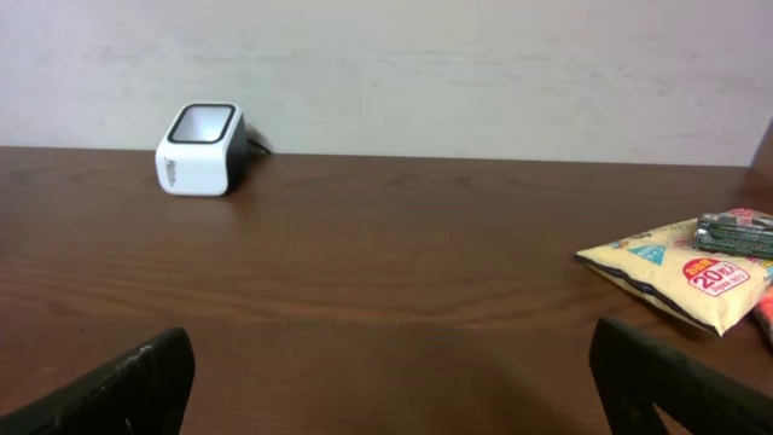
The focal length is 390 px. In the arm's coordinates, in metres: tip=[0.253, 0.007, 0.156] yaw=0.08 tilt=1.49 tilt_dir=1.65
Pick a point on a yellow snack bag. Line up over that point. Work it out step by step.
Yellow snack bag: at (704, 285)
Where the gripper would land: below the picture
Gap right in the picture ≈ 0.243 m
Gap up in the picture ≈ 0.166 m
Picture right, in the arm's axes = (cos(yaw), sin(yaw)) = (cos(0.08), sin(0.08)) = (0.997, 0.080)
Picture up, in the arm's axes = (-sin(yaw), cos(yaw)) = (-0.080, 0.997)
Move = gap right · picture right + gap up · picture up = 0.243 · (0.997, 0.080) + 0.166 · (-0.080, 0.997) = (0.229, 0.185) m
Goal = tip + move = (0.253, 0.007) + (0.229, 0.185) = (0.482, 0.192) m
Distance to move = √(0.229² + 0.185²) = 0.294 m
Lined up already (within 0.02 m)? 0.294 ≥ 0.02, so no
